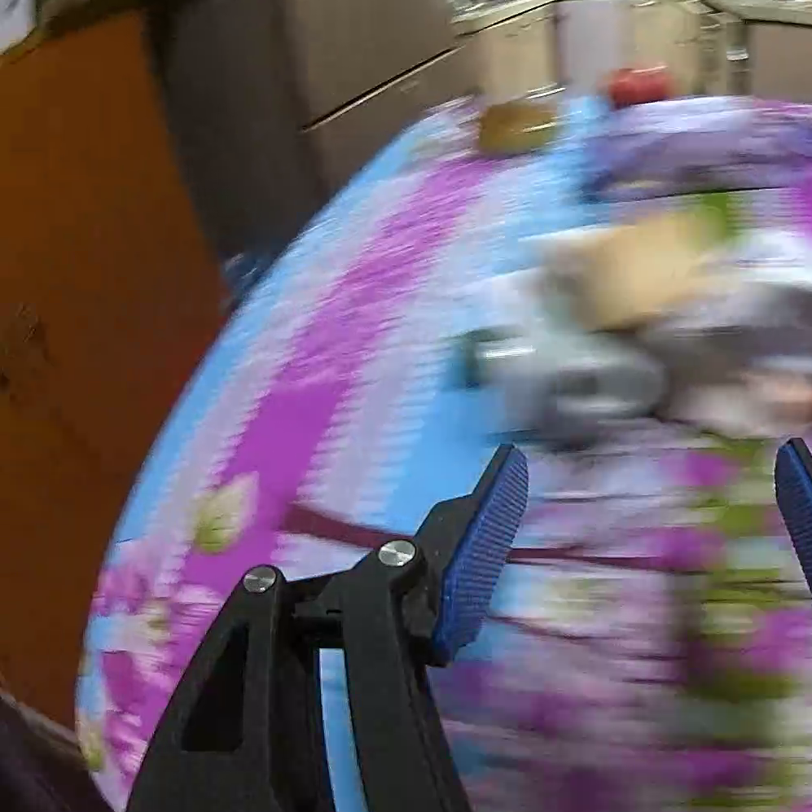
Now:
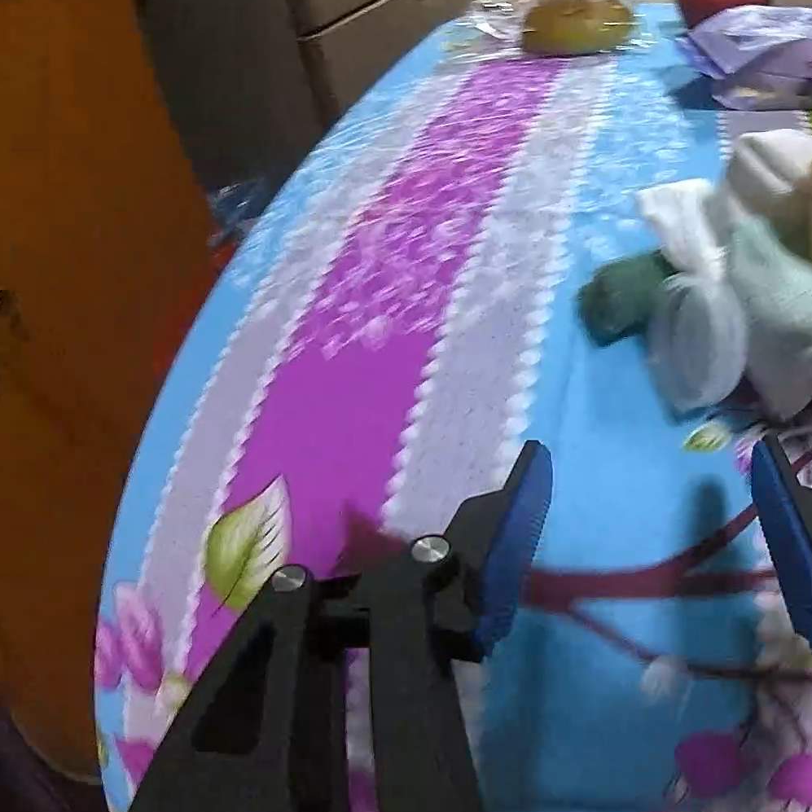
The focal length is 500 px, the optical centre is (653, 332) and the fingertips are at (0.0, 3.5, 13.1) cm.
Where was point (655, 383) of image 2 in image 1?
[502, 415]
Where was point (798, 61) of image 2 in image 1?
[675, 152]
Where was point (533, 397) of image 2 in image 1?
[420, 423]
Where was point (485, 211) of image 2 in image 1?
[413, 292]
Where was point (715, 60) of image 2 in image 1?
[600, 159]
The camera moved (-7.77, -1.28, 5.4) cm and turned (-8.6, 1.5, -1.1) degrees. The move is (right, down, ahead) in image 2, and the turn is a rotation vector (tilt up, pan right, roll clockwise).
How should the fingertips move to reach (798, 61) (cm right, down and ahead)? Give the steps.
Match in image 1: (675, 152)
Lens distortion: too large to triangulate
Estimated depth ≈ 27.1 cm
Right of the camera ≈ 9.1 cm
Down from the camera ≈ -17.0 cm
Offset = (right, down, depth) - fingertips = (9.1, -17.0, 27.1) - (0.0, 3.5, 13.1) = (9.1, -20.5, 14.0) cm
Between the fingers? no
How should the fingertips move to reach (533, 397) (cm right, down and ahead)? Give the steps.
Match in image 1: (420, 423)
Lens distortion: too large to triangulate
Estimated depth ≈ 16.0 cm
Right of the camera ≈ -4.0 cm
Down from the camera ≈ 2.1 cm
Offset = (right, down, depth) - fingertips = (-4.0, 2.1, 16.0) - (0.0, 3.5, 13.1) = (-4.0, -1.4, 2.9) cm
Between the fingers? no
